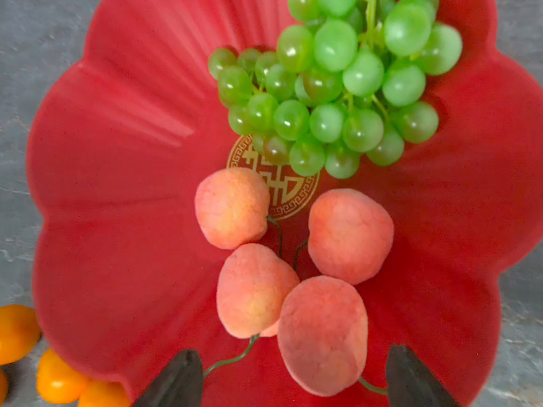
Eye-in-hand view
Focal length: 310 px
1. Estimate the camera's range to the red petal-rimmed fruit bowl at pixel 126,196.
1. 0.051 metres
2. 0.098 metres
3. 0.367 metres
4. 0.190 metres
4
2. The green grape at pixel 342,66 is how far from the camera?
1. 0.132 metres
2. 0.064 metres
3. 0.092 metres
1
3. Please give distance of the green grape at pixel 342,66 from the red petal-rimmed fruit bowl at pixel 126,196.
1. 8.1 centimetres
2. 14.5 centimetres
2
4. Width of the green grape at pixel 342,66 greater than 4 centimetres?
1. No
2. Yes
1
